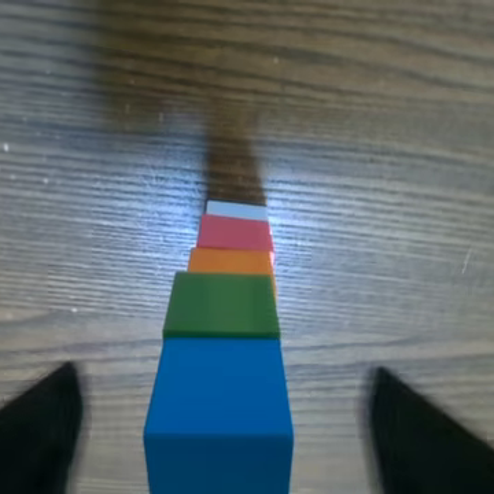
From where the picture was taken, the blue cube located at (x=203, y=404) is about nine centimetres away.
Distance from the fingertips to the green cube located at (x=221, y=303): two centimetres.
